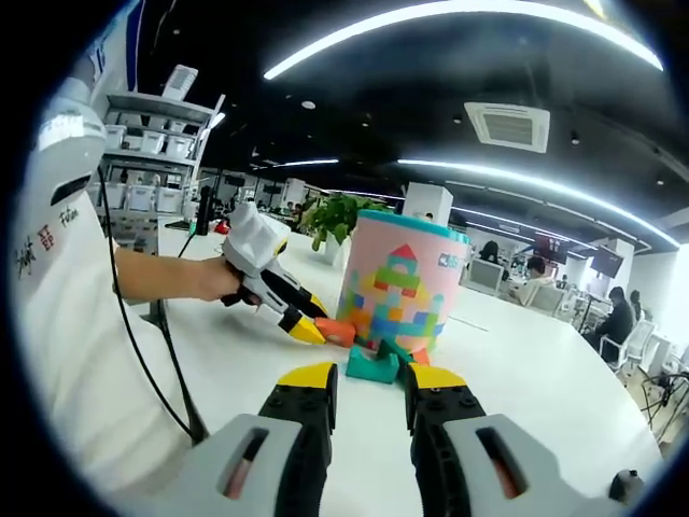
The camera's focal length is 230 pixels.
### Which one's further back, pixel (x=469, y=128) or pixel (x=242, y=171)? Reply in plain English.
Of pixel (x=469, y=128) and pixel (x=242, y=171), the one farther from the camera is pixel (x=242, y=171).

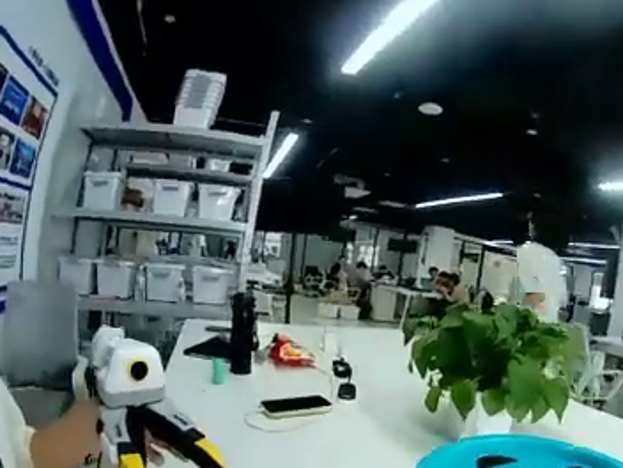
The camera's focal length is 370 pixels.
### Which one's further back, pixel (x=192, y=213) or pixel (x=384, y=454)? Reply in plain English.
Of pixel (x=192, y=213) and pixel (x=384, y=454), the one farther from the camera is pixel (x=192, y=213).

